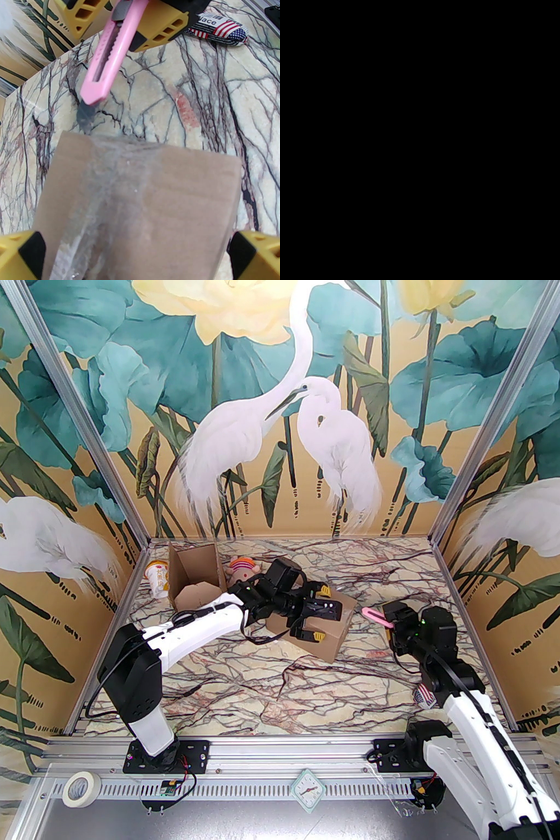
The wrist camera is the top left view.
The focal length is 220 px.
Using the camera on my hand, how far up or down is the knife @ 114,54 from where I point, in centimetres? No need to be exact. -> 7 centimetres up
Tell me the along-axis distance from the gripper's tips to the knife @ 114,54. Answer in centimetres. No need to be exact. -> 8 centimetres
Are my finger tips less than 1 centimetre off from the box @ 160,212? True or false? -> false
